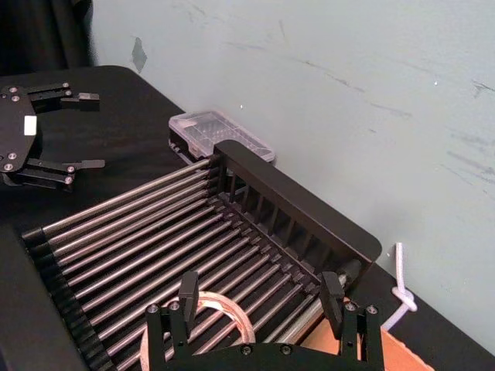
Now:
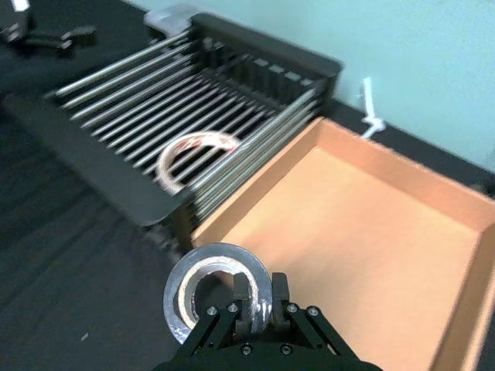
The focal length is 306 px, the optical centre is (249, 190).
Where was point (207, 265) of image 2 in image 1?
out of view
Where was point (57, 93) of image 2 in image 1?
[43, 230]
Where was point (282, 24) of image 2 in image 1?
[312, 161]
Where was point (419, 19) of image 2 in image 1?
[471, 209]
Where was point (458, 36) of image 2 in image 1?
out of view
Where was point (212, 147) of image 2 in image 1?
[214, 308]
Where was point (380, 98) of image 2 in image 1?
[413, 268]
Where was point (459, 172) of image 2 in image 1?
out of view
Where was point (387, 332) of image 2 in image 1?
out of view
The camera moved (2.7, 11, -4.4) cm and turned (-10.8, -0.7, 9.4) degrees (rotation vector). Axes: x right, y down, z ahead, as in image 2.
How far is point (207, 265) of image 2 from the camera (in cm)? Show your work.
Same point in image 1: out of view, so can't triangulate
Estimated depth ≈ 18.4 cm
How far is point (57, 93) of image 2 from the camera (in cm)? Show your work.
Same point in image 1: (43, 230)
Lens distortion: small
With the camera's turn undone = (43, 230) rotated by (10.8, 0.7, -9.4) degrees = (56, 204)
Disparity in y = 204 - 93 = 111 px
Pixels from centre = 204 - 190 = 14 px
Depth = (focal length × move down - pixels from centre × move ahead) / disparity = (306 × 11 - 14 × (-4.4)) / 111 = (3366 - (-61.6)) / 111 = 3427.6 / 111 = 30.9 cm
